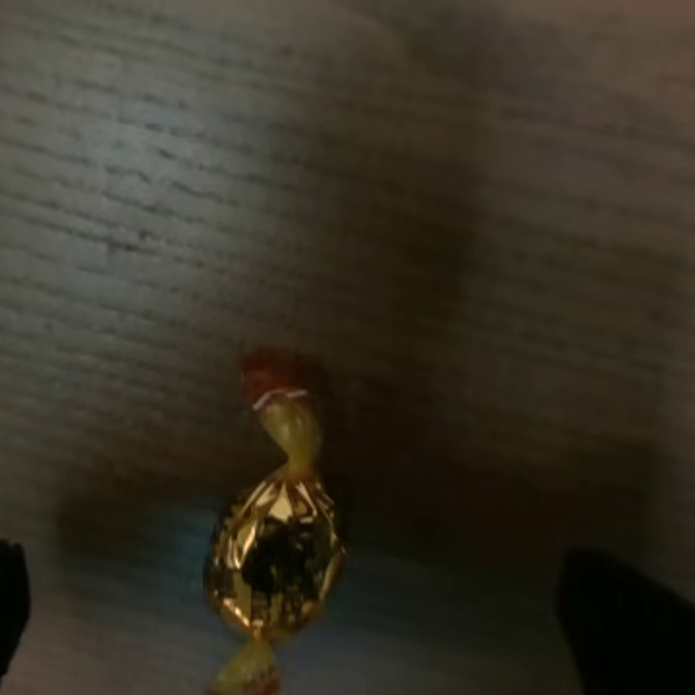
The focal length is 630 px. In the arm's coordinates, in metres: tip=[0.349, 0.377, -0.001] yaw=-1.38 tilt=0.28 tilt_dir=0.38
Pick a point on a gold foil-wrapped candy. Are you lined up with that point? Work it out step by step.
Gold foil-wrapped candy: at (278, 549)
Spot straight below the gripper: (301, 547)
Offset right in the picture ≈ -0.003 m
Offset up in the picture ≈ 0.003 m
Picture right, in the arm's axes = (cos(yaw), sin(yaw)) = (cos(-1.38), sin(-1.38)) = (0.190, -0.982)
Picture up, in the arm's axes = (-sin(yaw), cos(yaw)) = (0.982, 0.190)
Move = offset right × picture right + offset up × picture up = -0.003 × (0.190, -0.982) + 0.003 × (0.982, 0.190) = (0.002, 0.004) m
Target = tip + move = (0.349, 0.377) + (0.002, 0.004) = (0.351, 0.381) m
Distance to move = √(0.002² + 0.004²) = 0.004 m
Lined up (within 0.02 m)? 0.004 < 0.02, so yes
